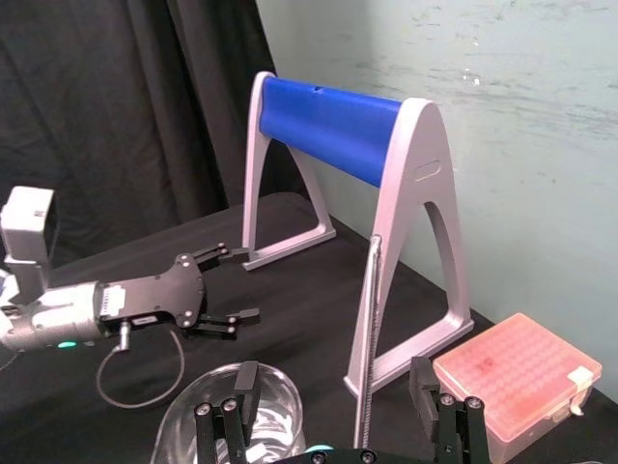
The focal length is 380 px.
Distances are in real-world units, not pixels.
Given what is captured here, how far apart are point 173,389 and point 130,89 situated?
86.3 cm

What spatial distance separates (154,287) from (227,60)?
0.648 meters

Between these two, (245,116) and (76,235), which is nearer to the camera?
(245,116)

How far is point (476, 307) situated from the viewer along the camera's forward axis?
84.3 cm

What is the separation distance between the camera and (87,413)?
0.405m

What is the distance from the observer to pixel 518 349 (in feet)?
1.137

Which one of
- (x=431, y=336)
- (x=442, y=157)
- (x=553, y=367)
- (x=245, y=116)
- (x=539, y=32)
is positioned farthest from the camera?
(x=245, y=116)

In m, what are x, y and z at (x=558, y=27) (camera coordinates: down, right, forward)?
(-0.284, 0.332, 0.509)

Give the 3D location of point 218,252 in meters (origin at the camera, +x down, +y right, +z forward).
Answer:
(0.016, -0.103, 0.418)

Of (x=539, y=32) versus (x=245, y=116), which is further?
(x=245, y=116)

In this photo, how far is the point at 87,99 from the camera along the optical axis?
3.384ft

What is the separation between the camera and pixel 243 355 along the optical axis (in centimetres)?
45.1

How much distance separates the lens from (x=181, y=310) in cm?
36.6

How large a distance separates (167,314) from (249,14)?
2.645ft

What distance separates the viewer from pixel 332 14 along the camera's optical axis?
92.5 centimetres

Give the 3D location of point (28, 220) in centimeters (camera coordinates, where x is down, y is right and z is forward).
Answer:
(-1.2, -19.2, 25.4)

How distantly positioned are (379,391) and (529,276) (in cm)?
45.3

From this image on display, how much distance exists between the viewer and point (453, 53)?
66.7cm

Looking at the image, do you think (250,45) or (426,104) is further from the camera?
(250,45)

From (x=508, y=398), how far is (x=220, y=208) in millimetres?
943

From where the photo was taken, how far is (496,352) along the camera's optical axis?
0.346m

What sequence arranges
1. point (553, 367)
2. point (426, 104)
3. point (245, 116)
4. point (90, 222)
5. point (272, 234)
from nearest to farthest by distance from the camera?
point (426, 104), point (553, 367), point (272, 234), point (245, 116), point (90, 222)

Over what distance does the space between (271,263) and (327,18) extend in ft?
2.262
